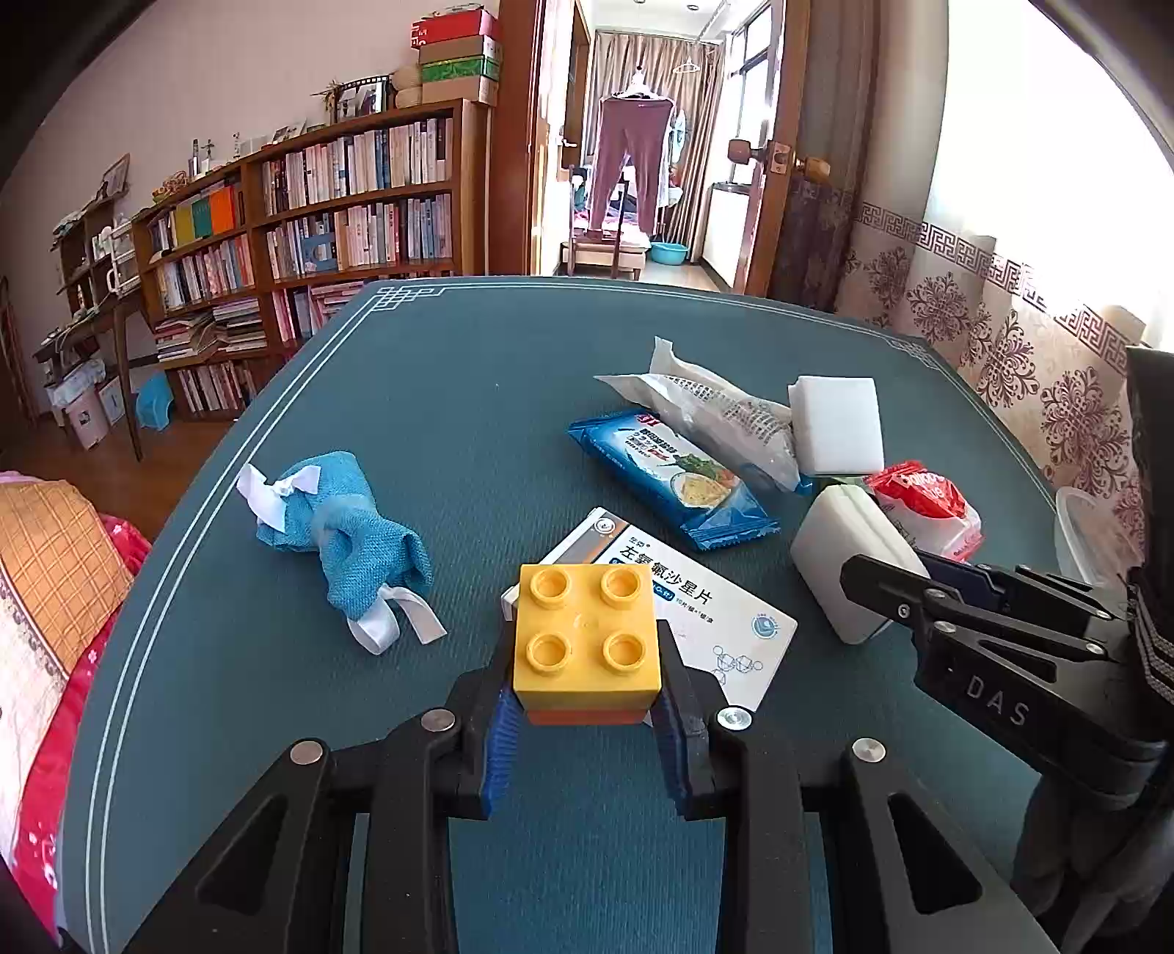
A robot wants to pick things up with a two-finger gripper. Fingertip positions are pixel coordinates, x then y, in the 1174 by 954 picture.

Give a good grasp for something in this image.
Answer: [[299, 573], [406, 514]]

